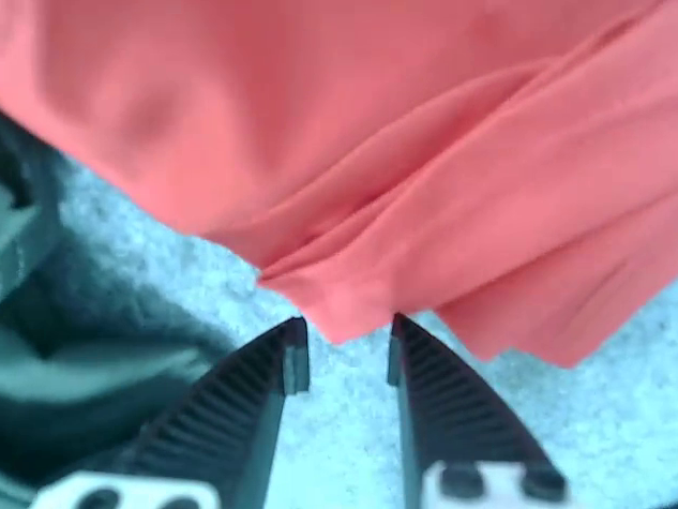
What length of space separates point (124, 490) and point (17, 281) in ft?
0.194

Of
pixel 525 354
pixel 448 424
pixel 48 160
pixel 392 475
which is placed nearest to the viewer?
pixel 448 424

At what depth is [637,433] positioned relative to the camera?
19.3 centimetres

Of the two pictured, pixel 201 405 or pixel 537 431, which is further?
pixel 537 431

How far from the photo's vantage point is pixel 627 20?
9.9 cm

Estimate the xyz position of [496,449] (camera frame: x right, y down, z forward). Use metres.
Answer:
(0.027, 0.033, 0.083)

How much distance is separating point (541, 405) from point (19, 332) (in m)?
0.166

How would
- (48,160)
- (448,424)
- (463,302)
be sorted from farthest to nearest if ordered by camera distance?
1. (463,302)
2. (48,160)
3. (448,424)

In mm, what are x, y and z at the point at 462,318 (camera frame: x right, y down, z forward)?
(36, 19, 140)

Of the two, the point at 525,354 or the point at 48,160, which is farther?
the point at 525,354

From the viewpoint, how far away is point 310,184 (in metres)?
0.108

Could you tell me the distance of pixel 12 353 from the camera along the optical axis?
106 millimetres

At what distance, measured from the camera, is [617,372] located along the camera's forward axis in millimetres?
171

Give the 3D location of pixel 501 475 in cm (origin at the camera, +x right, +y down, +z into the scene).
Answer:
(2.6, 3.5, 7.6)

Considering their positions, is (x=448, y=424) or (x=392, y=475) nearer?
(x=448, y=424)

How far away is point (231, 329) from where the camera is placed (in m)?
0.146

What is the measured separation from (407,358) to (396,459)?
96 millimetres

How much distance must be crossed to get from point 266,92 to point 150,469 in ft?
0.239

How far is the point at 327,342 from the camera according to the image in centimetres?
15.1

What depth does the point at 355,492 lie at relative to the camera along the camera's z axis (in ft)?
0.646

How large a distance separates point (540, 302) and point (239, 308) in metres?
0.085

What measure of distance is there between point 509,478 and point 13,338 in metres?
0.105

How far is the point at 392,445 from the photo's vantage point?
0.183m
